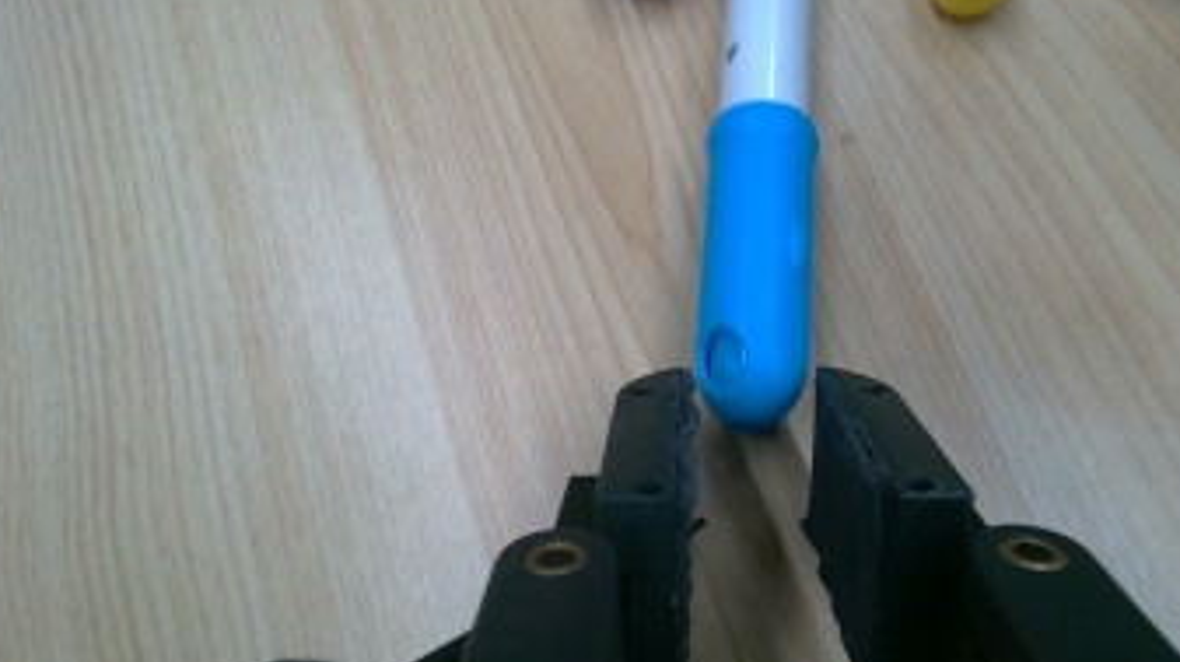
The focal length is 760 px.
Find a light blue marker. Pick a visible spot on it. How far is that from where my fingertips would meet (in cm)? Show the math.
Where the fingertips would meet: at (748, 423), depth ≈ 11.2 cm
Light blue marker: at (754, 257), depth ≈ 9.5 cm
Ahead = object depth − fingertip depth = 9.5 − 11.2 = -1.7 cm
Right of the fingertips ≈ -0.1 cm
Down from the fingertips ≈ -2.2 cm
Straight-line distance = √(ahead² + right² + down²) = √((-1.7)² + (-0.1)² + (-2.2)²) = 2.8 cm
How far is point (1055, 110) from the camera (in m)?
0.132
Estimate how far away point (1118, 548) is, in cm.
11.0
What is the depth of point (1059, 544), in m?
0.068
